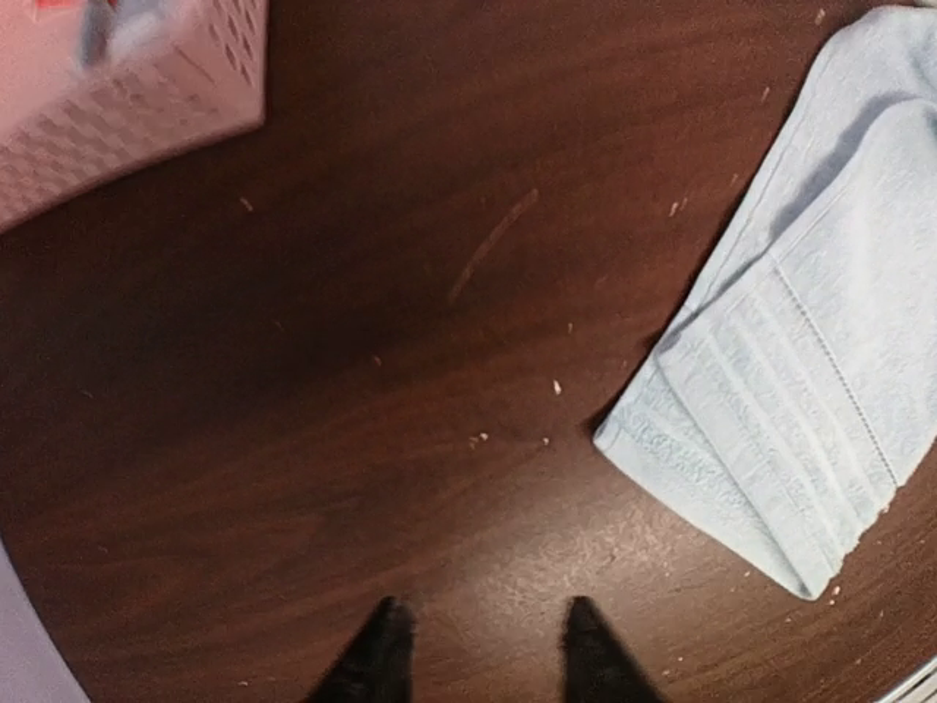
<question>Robot, how far forward along the gripper's pointing direction is the pink basket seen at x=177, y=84 from your fingertips?
A. 0.01 metres B. 0.03 metres C. 0.05 metres D. 0.10 metres</question>
<answer>D. 0.10 metres</answer>
<question>What two moves in the plane normal to the approach direction would put the TCP in line with the pink basket?
A. right by 0.11 metres / up by 0.12 metres B. right by 0.11 metres / down by 0.12 metres C. left by 0.11 metres / up by 0.12 metres D. left by 0.11 metres / down by 0.12 metres</question>
<answer>C. left by 0.11 metres / up by 0.12 metres</answer>
<question>Tell the distance of the fingers tips to the towel seen at x=776, y=418.
A. 0.08 metres B. 0.16 metres</question>
<answer>B. 0.16 metres</answer>
